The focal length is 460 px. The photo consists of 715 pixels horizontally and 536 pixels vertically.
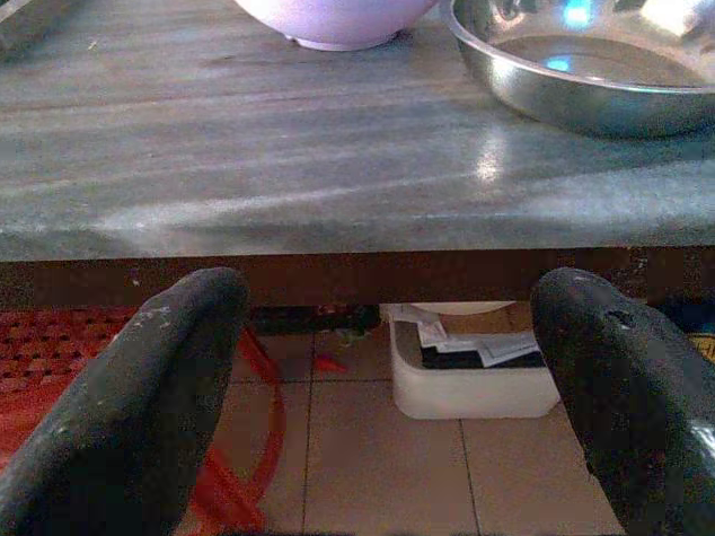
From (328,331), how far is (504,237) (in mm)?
764

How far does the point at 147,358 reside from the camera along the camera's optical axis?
2.52 inches

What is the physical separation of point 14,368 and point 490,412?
2.332 feet

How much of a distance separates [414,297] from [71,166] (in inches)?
5.97

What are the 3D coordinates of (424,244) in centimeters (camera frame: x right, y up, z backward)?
(2.5, 0.9, -17.0)

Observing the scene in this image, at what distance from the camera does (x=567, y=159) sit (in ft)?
0.58

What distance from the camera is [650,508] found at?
0.207 feet

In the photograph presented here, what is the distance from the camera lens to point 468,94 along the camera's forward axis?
0.694ft

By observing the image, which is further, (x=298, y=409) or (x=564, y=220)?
(x=298, y=409)

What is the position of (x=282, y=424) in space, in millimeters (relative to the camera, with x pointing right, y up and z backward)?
(-132, -278, -811)

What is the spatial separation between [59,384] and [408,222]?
0.36 m

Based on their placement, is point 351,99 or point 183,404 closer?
point 183,404

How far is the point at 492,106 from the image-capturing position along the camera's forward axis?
0.669 feet

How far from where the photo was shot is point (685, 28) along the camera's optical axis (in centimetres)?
22.0

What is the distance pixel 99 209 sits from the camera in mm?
171

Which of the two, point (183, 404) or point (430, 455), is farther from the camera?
point (430, 455)

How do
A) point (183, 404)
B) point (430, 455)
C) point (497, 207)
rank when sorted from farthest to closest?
point (430, 455)
point (497, 207)
point (183, 404)

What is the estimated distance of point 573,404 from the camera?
0.08 metres

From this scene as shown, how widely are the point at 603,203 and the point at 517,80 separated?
0.189 ft

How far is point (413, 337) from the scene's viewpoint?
0.69 meters

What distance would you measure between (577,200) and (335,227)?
8.8cm

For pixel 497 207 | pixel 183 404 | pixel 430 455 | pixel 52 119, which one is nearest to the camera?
pixel 183 404

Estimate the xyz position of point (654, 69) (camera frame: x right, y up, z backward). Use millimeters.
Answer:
(142, 95, -215)
